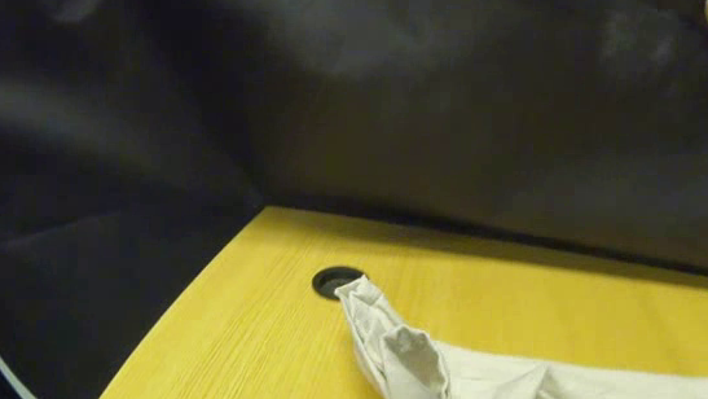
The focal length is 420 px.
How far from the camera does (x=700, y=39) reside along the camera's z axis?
0.242 m

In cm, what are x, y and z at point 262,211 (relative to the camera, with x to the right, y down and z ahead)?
(-11.8, 1.4, 52.1)

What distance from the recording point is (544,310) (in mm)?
337

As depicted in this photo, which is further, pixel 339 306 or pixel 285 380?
pixel 339 306

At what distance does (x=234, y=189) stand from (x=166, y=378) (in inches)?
10.65

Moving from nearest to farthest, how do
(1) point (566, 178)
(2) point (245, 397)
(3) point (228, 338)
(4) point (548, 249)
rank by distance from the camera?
(2) point (245, 397)
(3) point (228, 338)
(1) point (566, 178)
(4) point (548, 249)

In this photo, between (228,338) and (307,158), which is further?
(307,158)

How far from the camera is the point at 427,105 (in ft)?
1.147

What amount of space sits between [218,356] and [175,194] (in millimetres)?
254

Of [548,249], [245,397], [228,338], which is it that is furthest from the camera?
[548,249]

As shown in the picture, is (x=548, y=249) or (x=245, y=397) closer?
(x=245, y=397)

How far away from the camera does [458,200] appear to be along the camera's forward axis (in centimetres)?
41.1

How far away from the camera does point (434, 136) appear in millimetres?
370

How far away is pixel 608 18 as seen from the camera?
0.262 meters

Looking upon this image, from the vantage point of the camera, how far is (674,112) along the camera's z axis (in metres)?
0.288

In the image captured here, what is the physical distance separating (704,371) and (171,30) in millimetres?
613

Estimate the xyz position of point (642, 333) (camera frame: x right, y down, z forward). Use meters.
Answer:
(0.265, 0.135, 0.296)

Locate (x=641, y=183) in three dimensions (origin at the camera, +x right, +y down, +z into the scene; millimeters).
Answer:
(276, -30, 337)

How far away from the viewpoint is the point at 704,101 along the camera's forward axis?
0.272 m

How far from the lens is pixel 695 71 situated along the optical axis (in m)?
0.260

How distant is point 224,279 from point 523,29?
0.358 meters

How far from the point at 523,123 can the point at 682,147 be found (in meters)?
0.163

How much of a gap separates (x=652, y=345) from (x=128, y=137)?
1.911 ft
